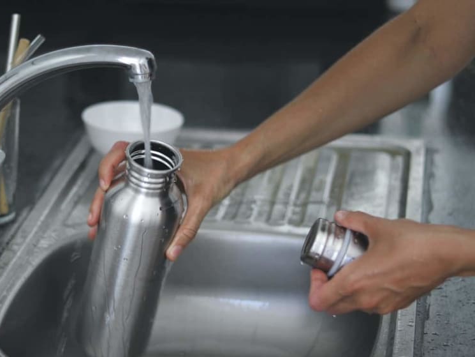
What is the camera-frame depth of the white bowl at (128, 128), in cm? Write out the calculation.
Opposite edges: (85, 130), (183, 116)
Real size parallel to the image plane ≈ 12.4 cm
Size in pixels = √((183 - 85)² + (130 - 116)²) = 99 px
Focal length ≈ 1600 px
Distance = focal length · real size / size in pixels = 1600 · 12.4 / 99 = 200.4 cm
